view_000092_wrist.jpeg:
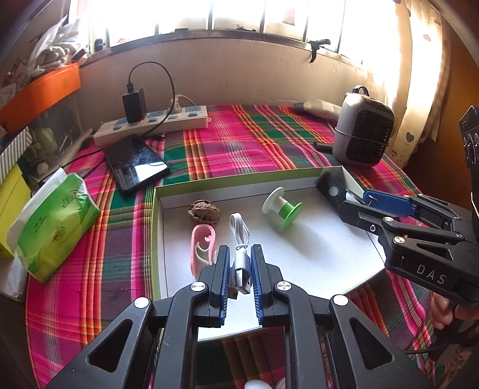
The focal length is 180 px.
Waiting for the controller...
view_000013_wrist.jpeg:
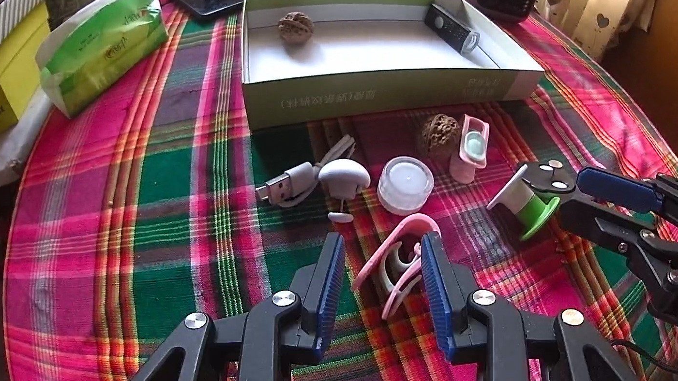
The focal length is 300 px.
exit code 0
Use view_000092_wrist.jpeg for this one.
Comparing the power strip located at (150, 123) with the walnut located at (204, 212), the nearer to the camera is the walnut.
